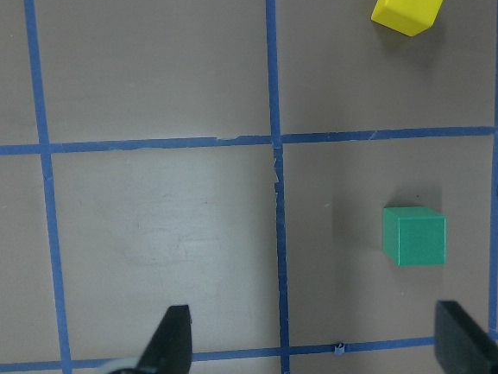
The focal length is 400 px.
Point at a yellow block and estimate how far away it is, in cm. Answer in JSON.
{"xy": [407, 7], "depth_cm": 36.6}
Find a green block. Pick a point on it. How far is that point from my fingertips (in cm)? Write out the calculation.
Where the fingertips would meet: at (309, 311), depth ≈ 16.0 cm
Green block: at (415, 231), depth ≈ 38.8 cm
Forward = object depth - fingertip depth = 38.8 - 16.0 = 22.8 cm
Right of the fingertips ≈ 12.0 cm
Down from the fingertips ≈ 0.3 cm
Straight-line distance = √(forward² + right² + down²) = √(22.8² + 12.0² + 0.3²) = 25.8 cm
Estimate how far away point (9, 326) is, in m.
0.428
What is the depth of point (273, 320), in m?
0.444
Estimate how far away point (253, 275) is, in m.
0.437
